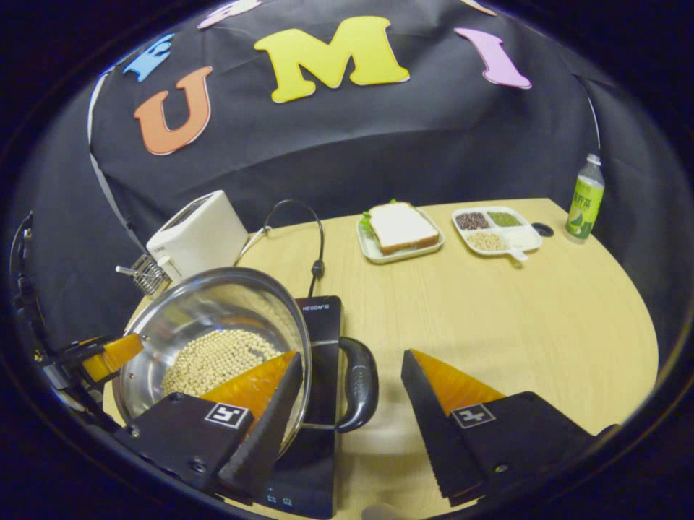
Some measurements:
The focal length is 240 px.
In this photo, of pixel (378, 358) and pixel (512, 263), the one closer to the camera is pixel (378, 358).
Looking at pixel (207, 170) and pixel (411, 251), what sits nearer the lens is pixel (411, 251).
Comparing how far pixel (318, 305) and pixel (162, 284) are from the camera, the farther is pixel (162, 284).
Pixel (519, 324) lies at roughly 9.5 inches from the camera.
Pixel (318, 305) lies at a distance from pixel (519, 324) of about 10.8 inches.
